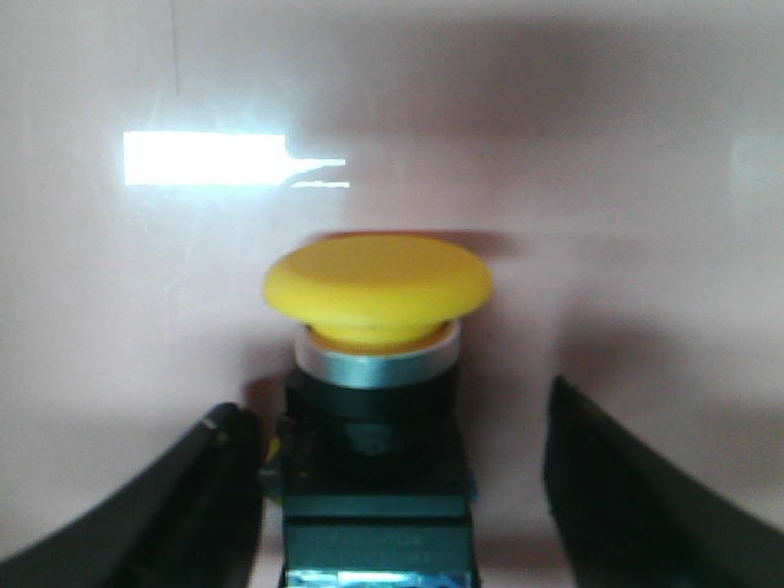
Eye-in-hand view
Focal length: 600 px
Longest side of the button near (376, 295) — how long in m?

~0.038m.

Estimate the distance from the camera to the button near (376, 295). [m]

~0.091m.

